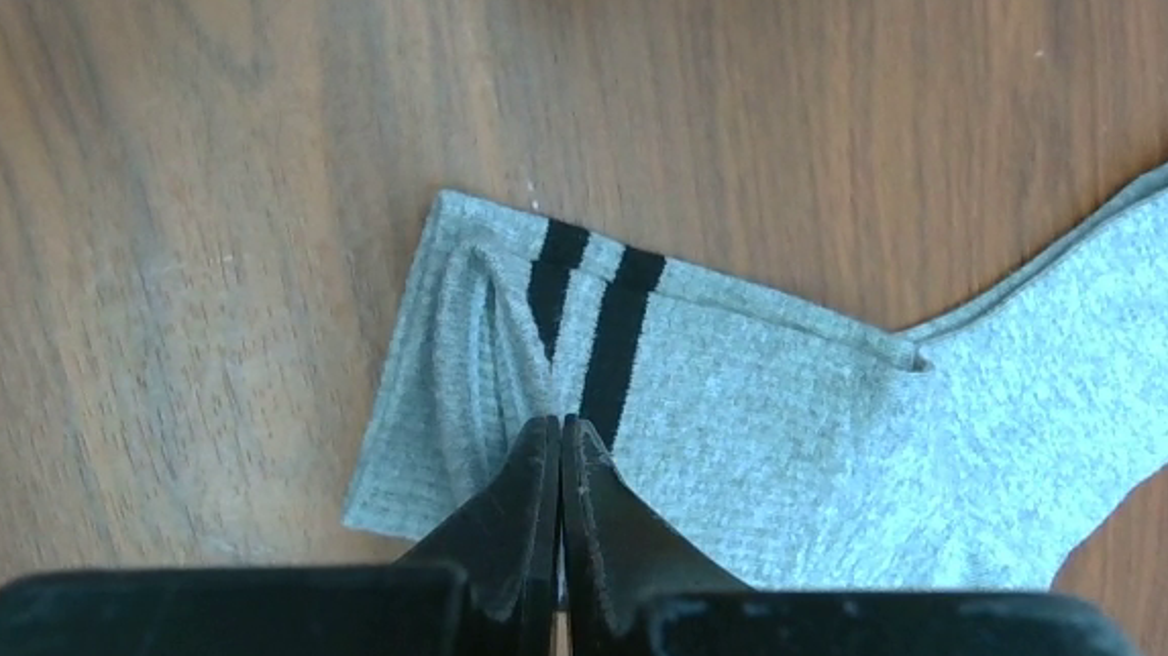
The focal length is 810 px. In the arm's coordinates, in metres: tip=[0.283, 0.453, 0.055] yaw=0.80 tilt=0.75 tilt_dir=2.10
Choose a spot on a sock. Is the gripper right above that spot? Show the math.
Sock: at (826, 451)
Going straight down, the gripper lands at: (531, 397)
Gap right in the image ≈ 0.075 m
Gap up in the image ≈ -0.018 m
Image right, in the arm's axes = (cos(yaw), sin(yaw)) = (cos(0.80), sin(0.80)) = (0.697, 0.717)
Image up, in the arm's axes = (-sin(yaw), cos(yaw)) = (-0.717, 0.697)
Move = gap right × image right + gap up × image up = 0.075 × (0.697, 0.717) + (-0.018) × (-0.717, 0.697) = (0.065, 0.041) m
New position = tip + move = (0.283, 0.453) + (0.065, 0.041) = (0.348, 0.494) m
Distance to move = √(0.065² + 0.041²) = 0.077 m
Lined up (within 0.02 m)? 0.077 ≥ 0.02, so no
